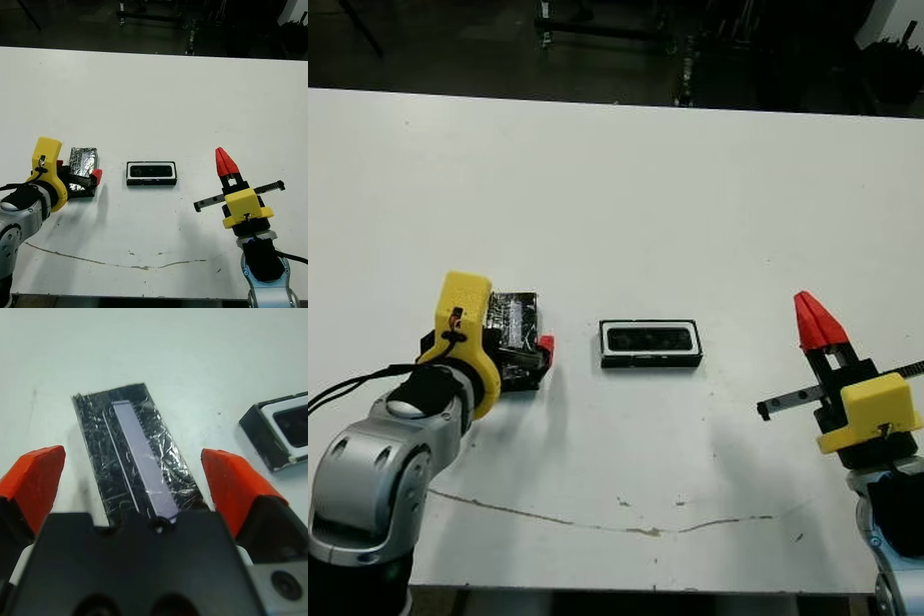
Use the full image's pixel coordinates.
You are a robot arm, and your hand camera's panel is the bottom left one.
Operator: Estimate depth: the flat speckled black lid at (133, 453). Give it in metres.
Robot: 0.124 metres
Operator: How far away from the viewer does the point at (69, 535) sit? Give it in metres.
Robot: 0.051 metres
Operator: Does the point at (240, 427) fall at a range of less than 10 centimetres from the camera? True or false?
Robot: False
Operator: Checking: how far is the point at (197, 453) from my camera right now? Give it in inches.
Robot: 6.2 inches
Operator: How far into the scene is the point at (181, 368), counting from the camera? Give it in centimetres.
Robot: 19.5 centimetres
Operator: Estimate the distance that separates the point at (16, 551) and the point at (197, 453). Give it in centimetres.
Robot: 13.1 centimetres
